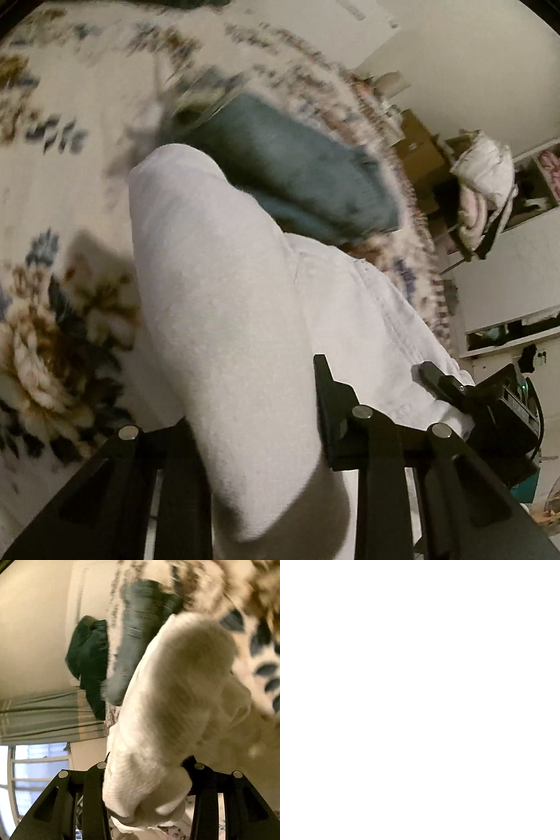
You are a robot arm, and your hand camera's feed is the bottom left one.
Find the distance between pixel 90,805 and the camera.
around 2 in
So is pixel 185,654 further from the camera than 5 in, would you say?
no
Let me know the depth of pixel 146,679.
around 2 in
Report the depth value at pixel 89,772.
around 3 in
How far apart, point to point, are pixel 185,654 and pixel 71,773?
around 4 in
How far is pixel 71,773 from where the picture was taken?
around 3 in
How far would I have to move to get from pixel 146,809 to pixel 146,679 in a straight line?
around 3 in
